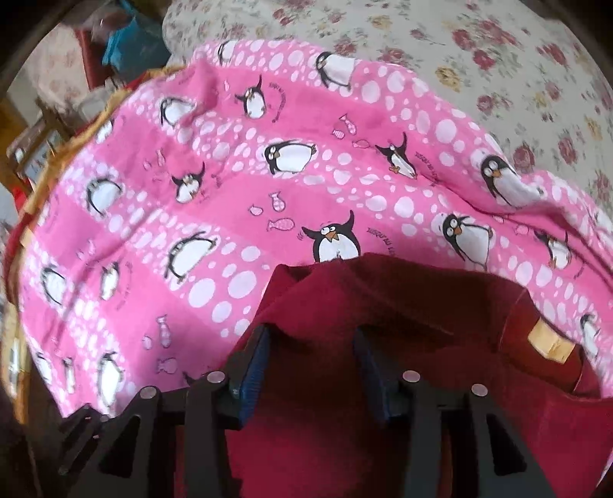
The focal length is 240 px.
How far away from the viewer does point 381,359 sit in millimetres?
87

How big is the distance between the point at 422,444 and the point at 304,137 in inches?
10.46

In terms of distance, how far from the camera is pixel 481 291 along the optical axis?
120 mm

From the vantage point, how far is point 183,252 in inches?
7.21

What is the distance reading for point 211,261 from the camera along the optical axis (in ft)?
0.558

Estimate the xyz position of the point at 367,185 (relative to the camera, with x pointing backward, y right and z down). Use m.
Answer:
(-0.198, 0.053, -0.078)

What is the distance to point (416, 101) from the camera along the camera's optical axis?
0.144 m

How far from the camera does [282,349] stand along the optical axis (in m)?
0.117

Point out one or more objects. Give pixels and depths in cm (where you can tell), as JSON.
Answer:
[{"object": "pink blanket", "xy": [191, 191], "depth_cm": 23.2}, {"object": "red garment", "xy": [402, 306], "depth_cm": 12.0}, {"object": "cream floral sheet", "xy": [498, 57]}, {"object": "tan label", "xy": [548, 340]}]

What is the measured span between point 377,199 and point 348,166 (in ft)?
0.157

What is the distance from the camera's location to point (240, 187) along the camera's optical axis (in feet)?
0.713

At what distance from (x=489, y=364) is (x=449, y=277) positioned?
0.198 feet

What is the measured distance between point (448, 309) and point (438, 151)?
0.132 m

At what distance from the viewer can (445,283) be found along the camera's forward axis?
12.5 cm

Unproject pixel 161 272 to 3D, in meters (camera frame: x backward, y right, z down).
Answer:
(-0.179, -0.130, 0.000)

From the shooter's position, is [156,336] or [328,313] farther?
[156,336]

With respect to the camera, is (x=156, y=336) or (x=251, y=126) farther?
(x=251, y=126)

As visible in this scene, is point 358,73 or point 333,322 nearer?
point 333,322
